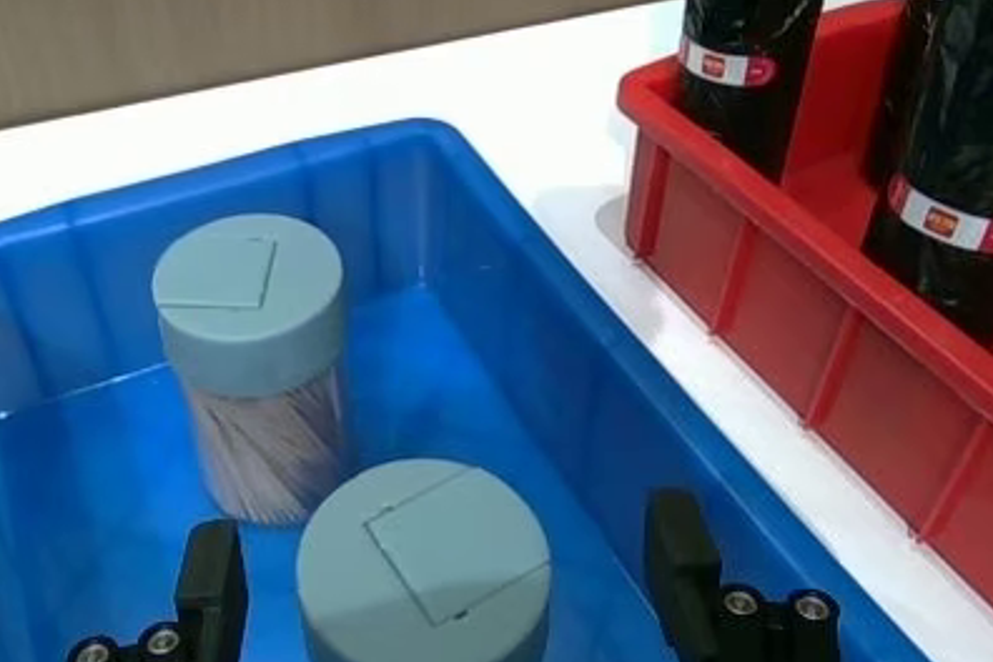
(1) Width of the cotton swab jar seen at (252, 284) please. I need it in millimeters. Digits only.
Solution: 42
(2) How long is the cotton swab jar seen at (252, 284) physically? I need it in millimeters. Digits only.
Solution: 88
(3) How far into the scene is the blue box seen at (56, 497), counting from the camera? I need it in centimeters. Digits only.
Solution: 29.8
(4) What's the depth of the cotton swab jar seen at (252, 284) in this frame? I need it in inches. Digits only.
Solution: 9.9
